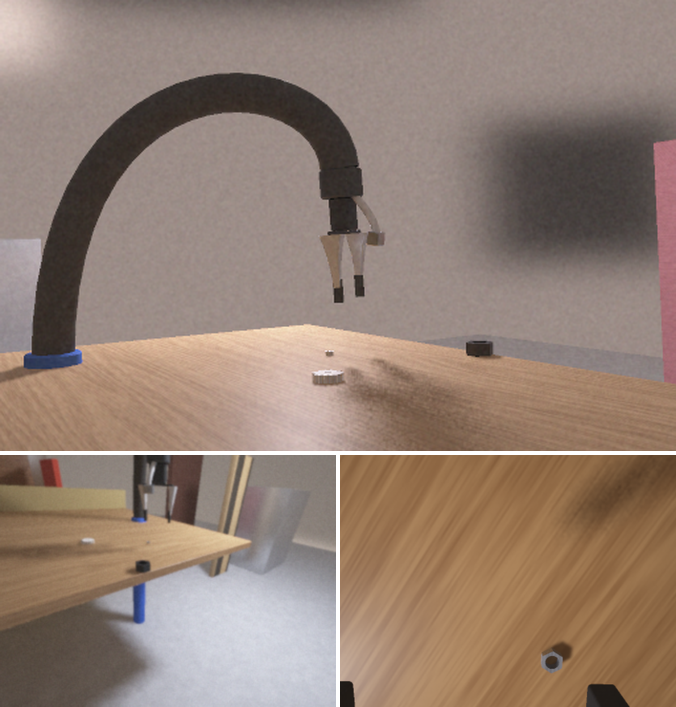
Question: Checking: how far is the nut at pixel (551,666) from the spot at pixel (576,671)?
Answer: 1.8 cm

Question: Need depth of the spot at pixel (639,495) from the camera.
(1) 17.2 cm (2) 26.0 cm (3) 59.8 cm (4) 39.4 cm
Answer: 1

Question: Could you estimate how far the spot at pixel (375,572) is from the camera?
(1) 51.8 cm (2) 25.8 cm (3) 18.2 cm (4) 36.5 cm
Answer: 3

Question: Measure how far the spot at pixel (638,475) and the spot at pixel (375,572) are from each other.
(1) 9.9 cm (2) 17.4 cm
Answer: 2

Question: Say the depth of the nut at pixel (551,666).
(1) 18.5 cm (2) 9.0 cm
Answer: 1

